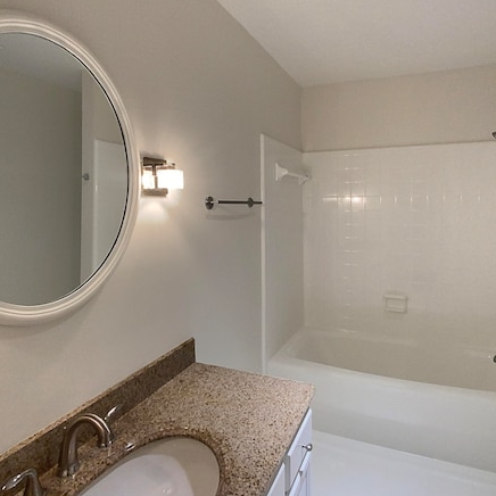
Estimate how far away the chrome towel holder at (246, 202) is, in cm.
185.4
